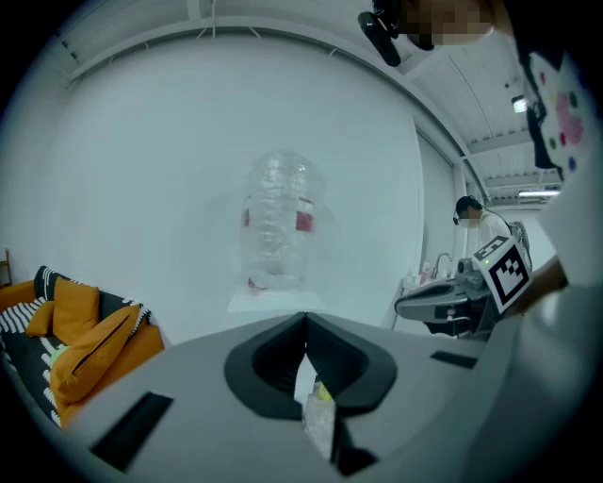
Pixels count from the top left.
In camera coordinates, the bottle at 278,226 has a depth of 15.6 in.
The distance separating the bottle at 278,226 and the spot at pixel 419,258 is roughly 48.3 in.
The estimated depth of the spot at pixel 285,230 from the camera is 15.9 in.
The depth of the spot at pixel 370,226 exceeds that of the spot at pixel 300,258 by 14.3 in.
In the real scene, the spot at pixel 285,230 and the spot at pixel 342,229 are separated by 17.4 in, point to point.
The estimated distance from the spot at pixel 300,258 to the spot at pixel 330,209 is 15.3 in.
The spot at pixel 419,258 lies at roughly 39.1 in from the camera.
